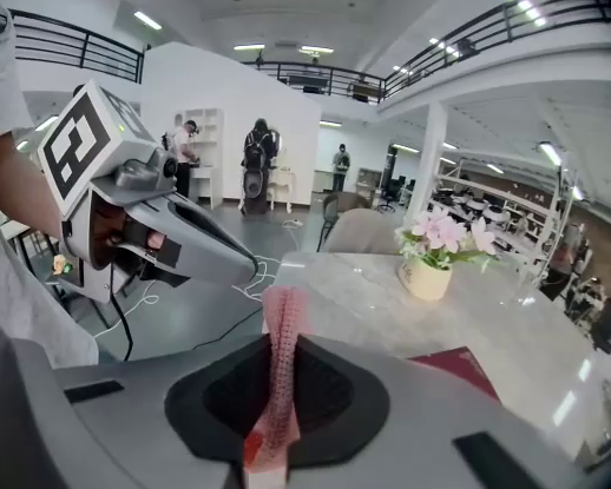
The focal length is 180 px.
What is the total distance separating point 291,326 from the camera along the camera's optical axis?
0.308ft

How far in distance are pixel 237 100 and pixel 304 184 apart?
2.074 m

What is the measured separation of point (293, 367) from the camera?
0.086m

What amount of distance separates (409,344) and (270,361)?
278 mm

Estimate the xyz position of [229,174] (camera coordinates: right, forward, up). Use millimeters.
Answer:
(-1484, 3190, 1394)

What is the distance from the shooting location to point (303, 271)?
410mm

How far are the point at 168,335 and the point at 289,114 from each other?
366.9 cm

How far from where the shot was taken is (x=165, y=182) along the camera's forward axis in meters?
0.122

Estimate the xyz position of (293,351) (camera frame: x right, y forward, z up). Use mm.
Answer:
(-6, 88, -59)

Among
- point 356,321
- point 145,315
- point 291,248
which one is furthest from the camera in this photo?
point 291,248

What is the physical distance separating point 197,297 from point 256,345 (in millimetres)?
1408

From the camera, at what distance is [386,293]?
0.374 meters

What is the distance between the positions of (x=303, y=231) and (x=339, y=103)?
12.139 feet

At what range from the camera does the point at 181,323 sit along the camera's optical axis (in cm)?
95.8

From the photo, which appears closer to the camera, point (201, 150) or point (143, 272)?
point (143, 272)

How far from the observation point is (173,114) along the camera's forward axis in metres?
2.451

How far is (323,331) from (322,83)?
5.609 metres

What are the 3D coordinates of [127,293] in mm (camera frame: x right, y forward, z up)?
(-1395, 983, -400)

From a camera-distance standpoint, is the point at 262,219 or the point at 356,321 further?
the point at 262,219

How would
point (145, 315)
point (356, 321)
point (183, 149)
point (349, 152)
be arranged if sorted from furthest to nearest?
point (349, 152) > point (183, 149) > point (145, 315) > point (356, 321)

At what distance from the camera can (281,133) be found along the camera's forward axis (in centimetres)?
299.4

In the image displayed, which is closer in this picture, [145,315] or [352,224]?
[352,224]

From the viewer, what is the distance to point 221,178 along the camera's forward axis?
3.185 metres
